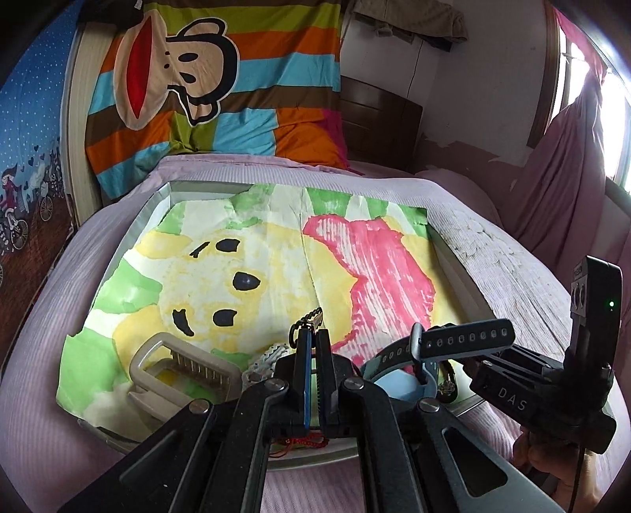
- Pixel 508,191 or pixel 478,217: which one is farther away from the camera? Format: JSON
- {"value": "pixel 508,191"}
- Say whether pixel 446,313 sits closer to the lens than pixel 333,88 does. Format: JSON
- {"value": true}
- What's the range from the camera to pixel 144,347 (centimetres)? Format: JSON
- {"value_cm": 10.5}
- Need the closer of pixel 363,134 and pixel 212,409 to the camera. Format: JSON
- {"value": "pixel 212,409"}
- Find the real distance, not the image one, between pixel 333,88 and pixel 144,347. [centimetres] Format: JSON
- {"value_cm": 144.3}
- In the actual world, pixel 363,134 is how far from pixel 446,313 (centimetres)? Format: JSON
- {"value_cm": 143.7}
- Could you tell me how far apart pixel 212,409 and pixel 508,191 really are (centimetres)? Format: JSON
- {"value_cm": 128.0}
